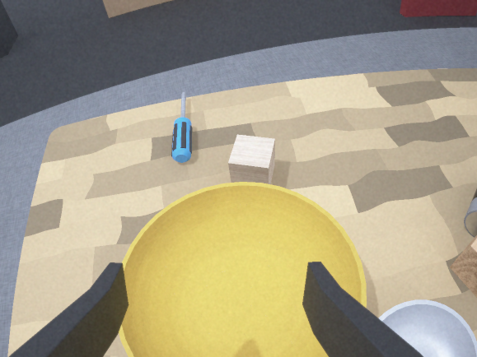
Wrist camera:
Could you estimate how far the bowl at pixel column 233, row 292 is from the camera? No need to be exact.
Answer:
In this image, the depth of the bowl at pixel column 233, row 292 is roughly 22cm.
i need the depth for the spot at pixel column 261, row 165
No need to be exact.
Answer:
Along the camera's viewing axis, the spot at pixel column 261, row 165 is 25cm out.
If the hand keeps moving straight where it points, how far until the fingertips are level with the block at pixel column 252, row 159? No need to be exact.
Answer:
Counting only the direction the gripper points, the block at pixel column 252, row 159 is ahead of the jaw tips by 14cm.
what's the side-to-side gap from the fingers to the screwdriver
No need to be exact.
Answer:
The side-to-side move that centers the gripper on the screwdriver is 3cm to the left.
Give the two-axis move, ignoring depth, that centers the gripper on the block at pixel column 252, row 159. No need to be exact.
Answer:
The in-plane displacement between the gripper axis and the block at pixel column 252, row 159 amounts to 3cm to the right and 2cm up.
